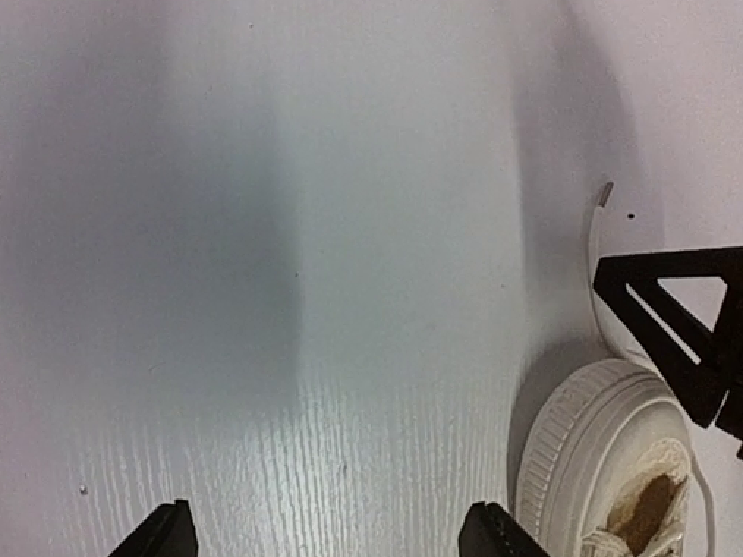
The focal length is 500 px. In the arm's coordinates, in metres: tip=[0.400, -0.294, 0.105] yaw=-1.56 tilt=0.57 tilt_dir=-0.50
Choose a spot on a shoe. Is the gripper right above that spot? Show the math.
Shoe: pixel (608, 466)
Where the gripper would land: (261, 416)
Gap right in the picture ≈ 0.131 m
Gap up in the picture ≈ -0.024 m
Picture right, in the arm's axes = (cos(yaw), sin(yaw)) = (cos(-1.56), sin(-1.56)) = (0.011, -1.000)
Picture up, in the arm's axes = (-sin(yaw), cos(yaw)) = (1.000, 0.011)
Move = gap right · picture right + gap up · picture up = 0.131 · (0.011, -1.000) + (-0.024) · (1.000, 0.011) = (-0.023, -0.131) m
Goal = tip + move = (0.400, -0.294) + (-0.023, -0.131) = (0.377, -0.425) m
Length of the move = √((-0.023)² + (-0.131)²) = 0.133 m
Lined up (within 0.02 m)? 0.133 ≥ 0.02, so no
